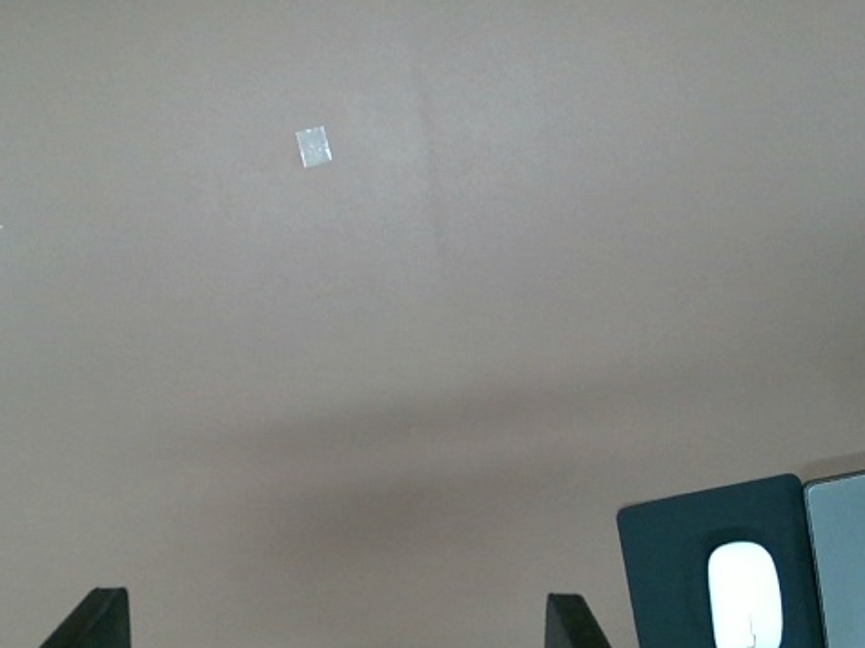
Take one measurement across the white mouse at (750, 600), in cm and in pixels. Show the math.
Real size ≈ 6.1 cm
Endpoints: (710, 605), (780, 598)
Apparent size = √((780 − 710)² + (605 − 598)²) = 70 px
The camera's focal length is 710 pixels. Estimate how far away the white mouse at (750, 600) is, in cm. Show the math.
Distance = focal length × real size ÷ apparent size = 710 × 6.1 ÷ 70 = 61.9 cm
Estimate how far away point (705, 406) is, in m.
0.610
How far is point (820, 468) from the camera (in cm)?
61.4
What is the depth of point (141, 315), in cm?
61.3
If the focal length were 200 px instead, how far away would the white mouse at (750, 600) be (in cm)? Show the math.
Distance = focal length × real size ÷ apparent size = 200 × 6.1 ÷ 70 = 17.4 cm
